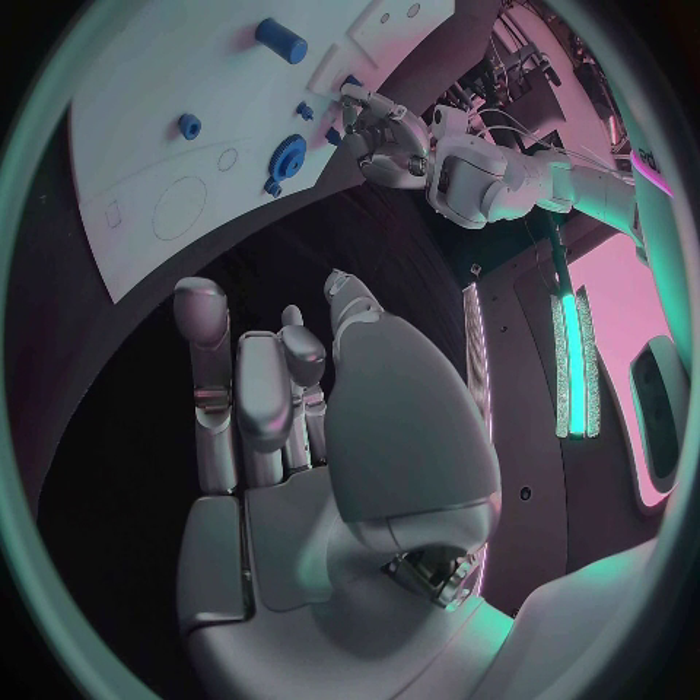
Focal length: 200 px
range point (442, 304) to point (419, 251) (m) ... 0.50
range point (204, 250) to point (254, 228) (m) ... 0.11
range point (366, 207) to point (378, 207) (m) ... 0.21
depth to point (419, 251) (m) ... 1.87
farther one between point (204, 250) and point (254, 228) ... point (254, 228)
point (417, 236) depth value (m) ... 1.95
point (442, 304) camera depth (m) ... 1.89
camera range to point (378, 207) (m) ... 1.57
